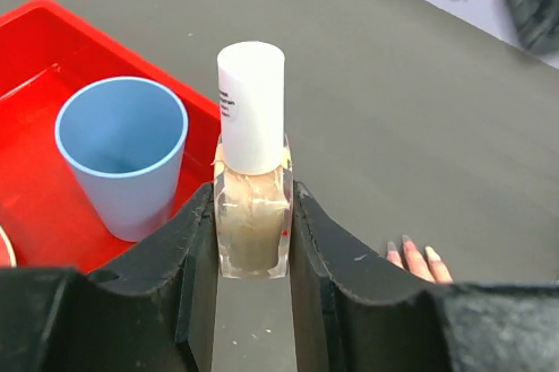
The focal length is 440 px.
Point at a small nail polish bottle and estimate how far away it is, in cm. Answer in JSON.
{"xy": [251, 174], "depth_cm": 11.1}
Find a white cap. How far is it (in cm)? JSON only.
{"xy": [249, 65], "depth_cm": 9.6}
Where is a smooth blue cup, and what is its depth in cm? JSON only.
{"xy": [121, 130], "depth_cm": 36.1}
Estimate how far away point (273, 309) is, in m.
0.366
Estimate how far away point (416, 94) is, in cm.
54.2
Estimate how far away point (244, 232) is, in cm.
11.4
